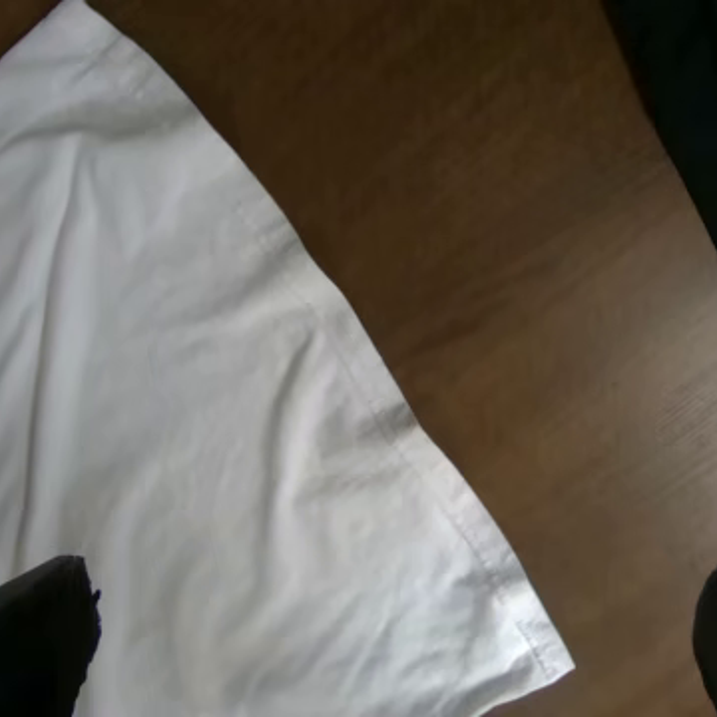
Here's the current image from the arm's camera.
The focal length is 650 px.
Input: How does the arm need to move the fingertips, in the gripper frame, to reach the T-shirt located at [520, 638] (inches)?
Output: right: 2.9 in; down: 9.6 in; forward: 8.3 in
